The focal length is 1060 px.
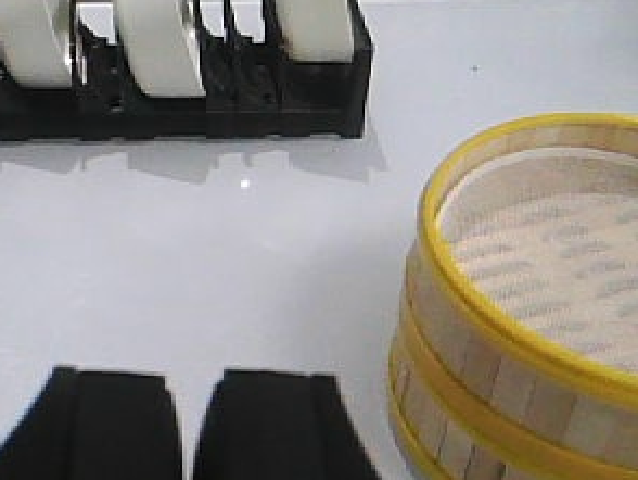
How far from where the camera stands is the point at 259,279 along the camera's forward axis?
26.95 inches

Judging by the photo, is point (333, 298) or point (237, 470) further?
point (333, 298)

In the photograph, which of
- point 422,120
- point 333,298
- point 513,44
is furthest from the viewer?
point 513,44

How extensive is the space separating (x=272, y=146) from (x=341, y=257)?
132mm

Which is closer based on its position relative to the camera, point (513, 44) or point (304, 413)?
point (304, 413)

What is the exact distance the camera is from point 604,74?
0.919 metres

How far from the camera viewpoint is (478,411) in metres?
0.519

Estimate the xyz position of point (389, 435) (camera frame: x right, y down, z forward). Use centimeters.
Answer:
(3.8, 10.6, 59.4)

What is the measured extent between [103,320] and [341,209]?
19.5 cm

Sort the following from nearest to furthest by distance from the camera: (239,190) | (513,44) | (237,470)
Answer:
(237,470) → (239,190) → (513,44)

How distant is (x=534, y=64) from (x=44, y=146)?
0.421 metres

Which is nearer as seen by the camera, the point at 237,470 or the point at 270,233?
the point at 237,470

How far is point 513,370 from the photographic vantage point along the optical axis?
1.611ft

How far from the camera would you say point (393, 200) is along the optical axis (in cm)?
76.0

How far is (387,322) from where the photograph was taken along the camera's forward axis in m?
0.665

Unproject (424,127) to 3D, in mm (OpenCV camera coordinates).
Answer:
(80, -87, 836)

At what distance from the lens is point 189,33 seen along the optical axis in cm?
78.8

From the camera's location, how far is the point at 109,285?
2.182 ft

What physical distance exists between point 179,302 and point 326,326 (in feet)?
0.303

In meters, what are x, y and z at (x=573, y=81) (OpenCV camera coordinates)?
(0.208, -0.131, 0.909)

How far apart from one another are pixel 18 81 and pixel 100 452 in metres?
0.711

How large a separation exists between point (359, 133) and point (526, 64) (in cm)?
19.3

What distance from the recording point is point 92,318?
641 mm
